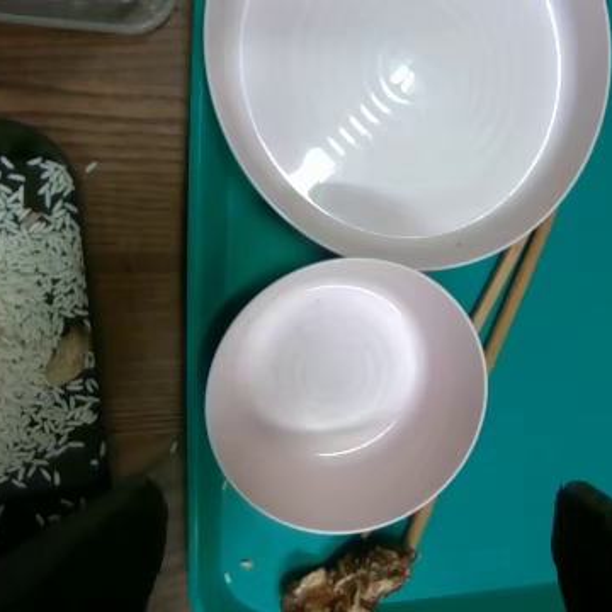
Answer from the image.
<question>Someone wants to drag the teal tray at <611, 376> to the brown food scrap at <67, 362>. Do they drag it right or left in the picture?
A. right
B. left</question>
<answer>B</answer>
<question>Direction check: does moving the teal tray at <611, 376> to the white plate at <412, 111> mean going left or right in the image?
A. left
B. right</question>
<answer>A</answer>
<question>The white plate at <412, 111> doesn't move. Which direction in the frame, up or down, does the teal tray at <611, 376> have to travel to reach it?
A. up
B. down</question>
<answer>A</answer>
